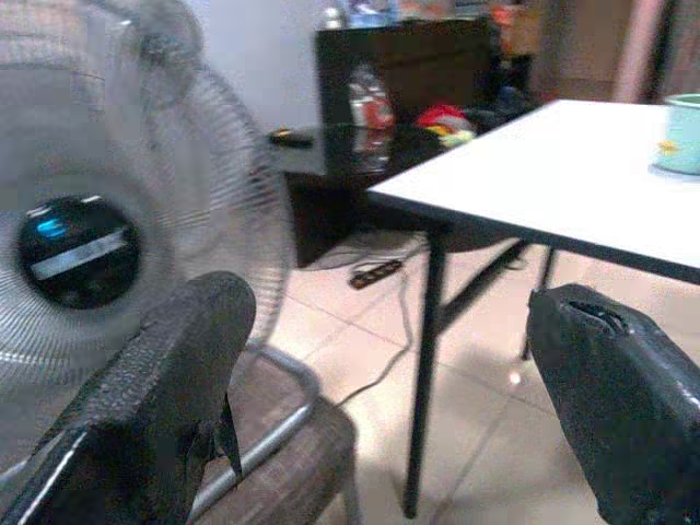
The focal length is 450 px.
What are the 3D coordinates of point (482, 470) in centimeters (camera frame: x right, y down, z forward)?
(25.4, 41.7, 89.8)

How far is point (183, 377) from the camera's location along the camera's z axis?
2.55 inches

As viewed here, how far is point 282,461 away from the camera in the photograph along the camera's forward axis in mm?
541

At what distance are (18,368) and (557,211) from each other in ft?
1.53

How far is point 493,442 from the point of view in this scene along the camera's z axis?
950mm

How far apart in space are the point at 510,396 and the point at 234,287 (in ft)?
3.55

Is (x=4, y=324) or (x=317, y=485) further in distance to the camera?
(x=317, y=485)

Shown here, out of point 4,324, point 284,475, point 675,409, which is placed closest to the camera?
point 675,409

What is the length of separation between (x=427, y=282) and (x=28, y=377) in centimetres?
44.1

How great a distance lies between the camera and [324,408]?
24.03 inches

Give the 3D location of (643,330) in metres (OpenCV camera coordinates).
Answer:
(0.045, 0.010, 0.069)

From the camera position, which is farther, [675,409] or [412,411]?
[412,411]

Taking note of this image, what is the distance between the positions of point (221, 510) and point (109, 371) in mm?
515

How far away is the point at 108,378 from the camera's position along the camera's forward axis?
6.2cm

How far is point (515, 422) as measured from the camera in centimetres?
98.8

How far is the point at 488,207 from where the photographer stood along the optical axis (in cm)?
47.1

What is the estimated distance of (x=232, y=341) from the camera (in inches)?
3.41

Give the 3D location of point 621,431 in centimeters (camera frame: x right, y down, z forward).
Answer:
(4.0, 2.5, 6.7)

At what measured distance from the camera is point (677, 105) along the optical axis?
500 mm

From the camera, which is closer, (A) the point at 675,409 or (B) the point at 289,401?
(A) the point at 675,409

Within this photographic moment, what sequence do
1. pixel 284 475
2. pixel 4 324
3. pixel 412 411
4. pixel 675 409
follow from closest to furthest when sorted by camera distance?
1. pixel 675 409
2. pixel 4 324
3. pixel 284 475
4. pixel 412 411

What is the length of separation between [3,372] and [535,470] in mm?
912

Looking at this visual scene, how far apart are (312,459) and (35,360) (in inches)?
13.89
